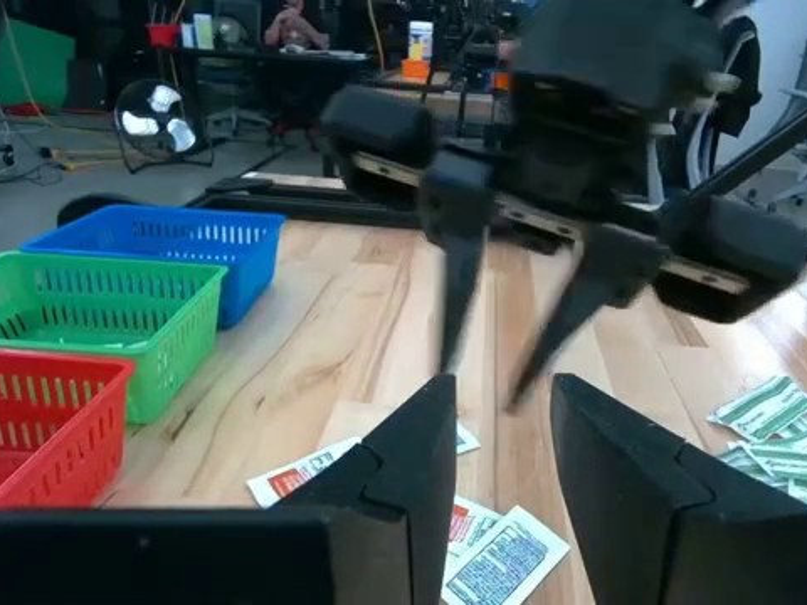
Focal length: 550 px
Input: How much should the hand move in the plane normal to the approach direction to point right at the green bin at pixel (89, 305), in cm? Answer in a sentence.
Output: It's 26.5 centimetres to the left and 7.1 centimetres down in the gripper's frame.
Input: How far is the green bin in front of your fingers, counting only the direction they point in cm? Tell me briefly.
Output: Close to 25.4 centimetres.
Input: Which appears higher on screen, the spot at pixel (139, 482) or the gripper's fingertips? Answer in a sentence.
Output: In the picture, the gripper's fingertips appear higher than the spot at pixel (139, 482).
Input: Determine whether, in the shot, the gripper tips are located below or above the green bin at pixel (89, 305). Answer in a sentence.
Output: The gripper tips appear below the green bin at pixel (89, 305) in the shot.
